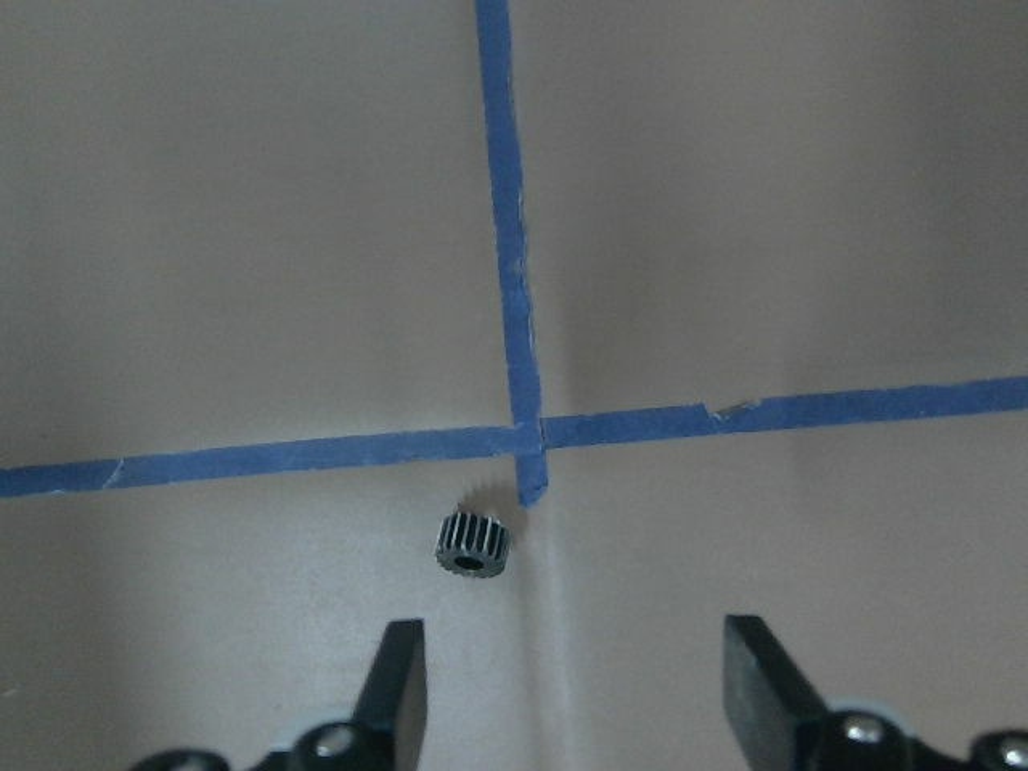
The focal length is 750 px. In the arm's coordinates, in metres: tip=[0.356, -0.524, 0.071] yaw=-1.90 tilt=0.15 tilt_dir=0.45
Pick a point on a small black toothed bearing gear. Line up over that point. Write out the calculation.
Small black toothed bearing gear: at (473, 545)
Where the gripper would land: (581, 567)
Error right in the image ≈ -0.033 m
Error up in the image ≈ 0.010 m
Image right, in the arm's axes = (cos(yaw), sin(yaw)) = (cos(-1.90), sin(-1.90)) = (-0.323, -0.946)
Image up, in the arm's axes = (-sin(yaw), cos(yaw)) = (0.946, -0.323)
Move = error right × image right + error up × image up = -0.033 × (-0.323, -0.946) + 0.010 × (0.946, -0.323) = (0.020, 0.028) m
Target = tip + move = (0.356, -0.524) + (0.020, 0.028) = (0.376, -0.496) m
Distance to move = √(0.020² + 0.028²) = 0.034 m
Lined up already (within 0.02 m)? 0.034 ≥ 0.02, so no
